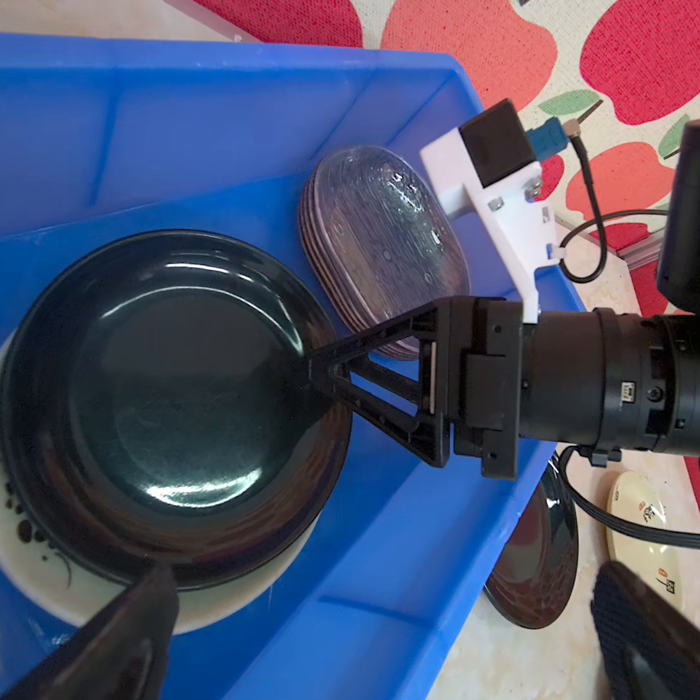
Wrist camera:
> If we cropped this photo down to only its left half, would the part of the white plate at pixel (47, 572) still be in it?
yes
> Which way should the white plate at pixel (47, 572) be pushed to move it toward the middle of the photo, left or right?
right
